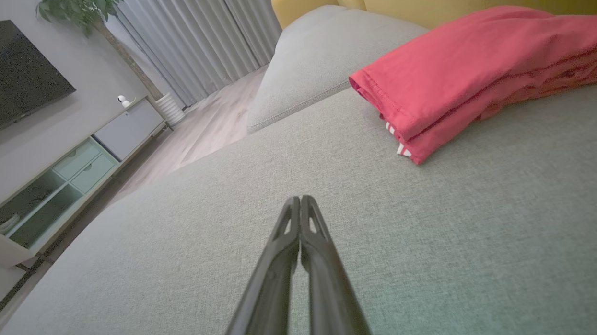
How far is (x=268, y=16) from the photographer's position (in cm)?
322.9

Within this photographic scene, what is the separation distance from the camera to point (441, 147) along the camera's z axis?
0.205 metres

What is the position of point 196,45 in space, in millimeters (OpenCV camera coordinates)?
(-1451, -1739, 3445)

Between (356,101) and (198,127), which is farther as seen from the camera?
(198,127)

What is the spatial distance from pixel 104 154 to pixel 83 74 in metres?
1.112

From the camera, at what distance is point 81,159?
1.860m

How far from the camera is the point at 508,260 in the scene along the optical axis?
5.03 inches

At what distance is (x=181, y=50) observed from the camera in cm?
349.3

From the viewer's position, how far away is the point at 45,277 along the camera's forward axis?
0.432 meters

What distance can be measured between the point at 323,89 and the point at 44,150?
253.3 centimetres

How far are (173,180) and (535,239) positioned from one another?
1.635ft

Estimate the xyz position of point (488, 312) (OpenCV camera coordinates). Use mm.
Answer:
(101, 77, 117)

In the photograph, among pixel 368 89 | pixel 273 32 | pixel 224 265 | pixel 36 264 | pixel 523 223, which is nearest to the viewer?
pixel 523 223

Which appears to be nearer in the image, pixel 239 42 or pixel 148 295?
pixel 148 295

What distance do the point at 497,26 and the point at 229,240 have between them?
326mm

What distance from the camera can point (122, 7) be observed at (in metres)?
3.155

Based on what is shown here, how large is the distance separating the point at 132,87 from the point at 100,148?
1.337 metres

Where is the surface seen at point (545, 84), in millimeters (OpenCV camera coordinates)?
(203, -68, 189)

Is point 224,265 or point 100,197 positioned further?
point 100,197

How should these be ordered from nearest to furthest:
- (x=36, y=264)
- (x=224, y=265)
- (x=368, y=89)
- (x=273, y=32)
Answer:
(x=224, y=265), (x=368, y=89), (x=36, y=264), (x=273, y=32)

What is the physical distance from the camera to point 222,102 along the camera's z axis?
9.447 ft

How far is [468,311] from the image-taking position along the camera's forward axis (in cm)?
12.0

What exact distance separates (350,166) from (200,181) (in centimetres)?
25.6
